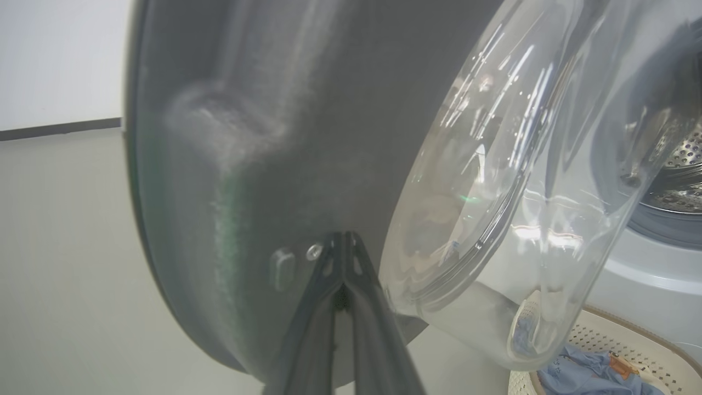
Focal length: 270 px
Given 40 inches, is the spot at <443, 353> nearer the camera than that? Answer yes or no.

yes

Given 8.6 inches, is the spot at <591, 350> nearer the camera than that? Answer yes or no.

no

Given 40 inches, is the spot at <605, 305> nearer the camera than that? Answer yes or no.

yes

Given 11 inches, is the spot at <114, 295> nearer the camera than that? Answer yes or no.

no

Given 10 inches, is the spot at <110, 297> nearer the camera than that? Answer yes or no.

no

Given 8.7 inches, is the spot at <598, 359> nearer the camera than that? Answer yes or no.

no

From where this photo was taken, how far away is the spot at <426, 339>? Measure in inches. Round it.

23 inches

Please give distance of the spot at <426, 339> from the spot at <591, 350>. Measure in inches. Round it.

13 inches

